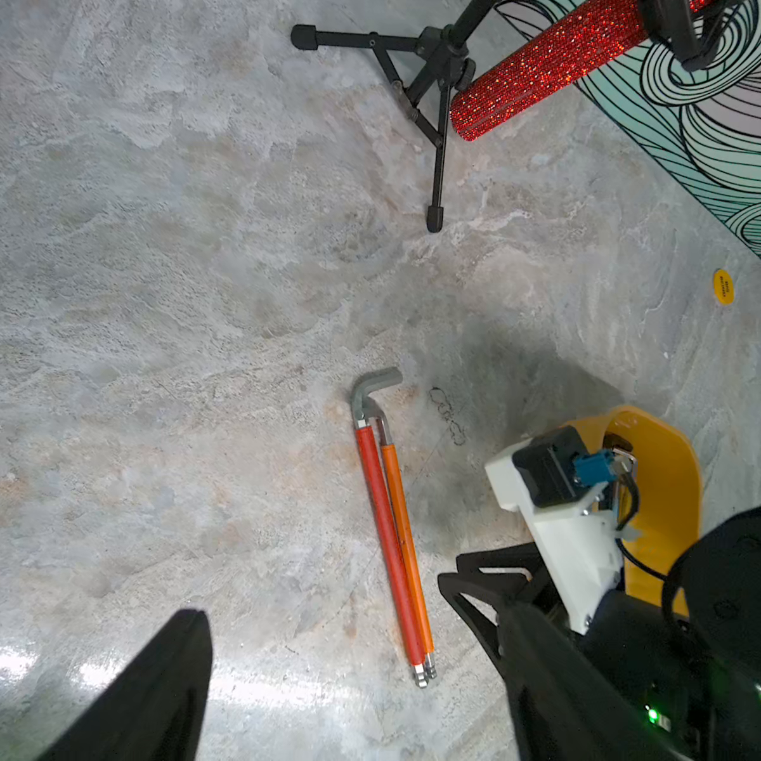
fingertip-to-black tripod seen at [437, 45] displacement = 6.4 cm to the right; 16.0 cm up; 34.7 cm forward
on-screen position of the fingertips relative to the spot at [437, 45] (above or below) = below
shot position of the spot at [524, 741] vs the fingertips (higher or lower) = lower
